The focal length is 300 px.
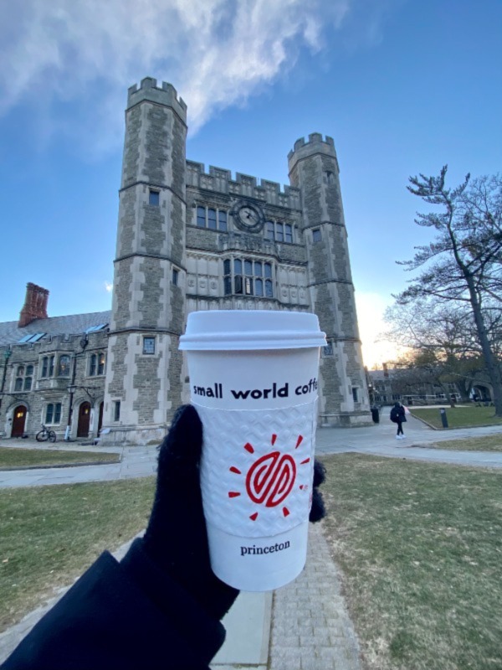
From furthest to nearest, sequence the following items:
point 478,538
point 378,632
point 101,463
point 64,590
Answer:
point 101,463 > point 478,538 > point 64,590 > point 378,632

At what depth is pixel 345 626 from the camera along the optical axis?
6.36 ft

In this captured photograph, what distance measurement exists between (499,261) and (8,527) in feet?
68.1

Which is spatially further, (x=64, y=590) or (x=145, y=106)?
(x=145, y=106)

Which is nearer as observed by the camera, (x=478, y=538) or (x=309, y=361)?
(x=309, y=361)

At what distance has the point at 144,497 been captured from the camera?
5148mm

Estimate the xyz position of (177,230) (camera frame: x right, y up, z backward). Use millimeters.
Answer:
(-3910, 5564, -16078)

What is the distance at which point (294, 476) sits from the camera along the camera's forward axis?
0.97 m

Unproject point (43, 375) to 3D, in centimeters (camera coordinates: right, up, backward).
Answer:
(-1424, -278, -2061)

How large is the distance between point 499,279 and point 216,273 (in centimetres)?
1476

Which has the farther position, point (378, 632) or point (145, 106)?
point (145, 106)

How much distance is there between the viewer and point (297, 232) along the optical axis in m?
21.0

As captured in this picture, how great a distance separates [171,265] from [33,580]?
13.8 meters

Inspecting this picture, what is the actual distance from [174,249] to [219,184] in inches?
264

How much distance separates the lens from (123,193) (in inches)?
601

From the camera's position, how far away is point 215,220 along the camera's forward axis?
18.6 metres

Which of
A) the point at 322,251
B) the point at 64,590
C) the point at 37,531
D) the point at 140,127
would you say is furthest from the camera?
the point at 322,251

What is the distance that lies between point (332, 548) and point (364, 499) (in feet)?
5.70

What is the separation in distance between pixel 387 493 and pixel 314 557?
2.38m

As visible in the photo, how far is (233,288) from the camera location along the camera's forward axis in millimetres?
17234

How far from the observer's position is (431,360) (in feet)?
75.5

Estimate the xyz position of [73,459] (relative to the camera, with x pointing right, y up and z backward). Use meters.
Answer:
(-5.86, -4.10, -9.92)

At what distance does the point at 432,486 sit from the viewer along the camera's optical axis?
4996 millimetres
